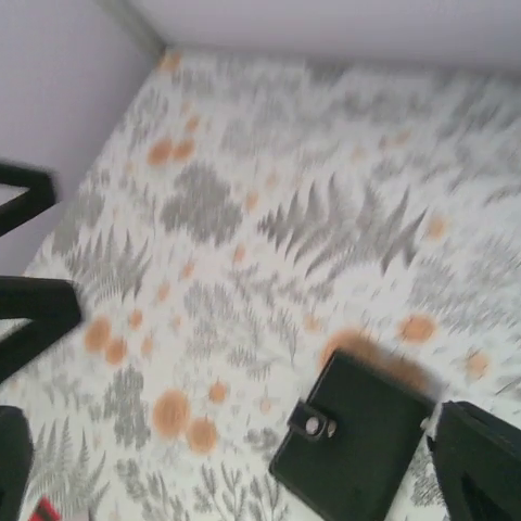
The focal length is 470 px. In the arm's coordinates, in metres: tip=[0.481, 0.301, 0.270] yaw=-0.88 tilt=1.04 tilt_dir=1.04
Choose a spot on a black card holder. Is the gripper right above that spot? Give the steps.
Black card holder: at (344, 455)
Spot straight below the gripper: (455, 490)
Gap right in the picture ~ -0.062 m
Gap up in the picture ~ 0.022 m
Picture right, in the arm's axes = (cos(yaw), sin(yaw)) = (cos(-0.88), sin(-0.88)) = (0.637, -0.771)
Picture up, in the arm's axes = (-sin(yaw), cos(yaw)) = (0.771, 0.637)
Move = gap right * picture right + gap up * picture up = -0.062 * (0.637, -0.771) + 0.022 * (0.771, 0.637) = (-0.023, 0.062) m
New position = tip + move = (0.481, 0.301) + (-0.023, 0.062) = (0.458, 0.363) m
Length of the move = sqrt((-0.023)**2 + 0.062**2) = 0.066 m
Lined up (within 0.02 m)? 0.066 >= 0.02, so no
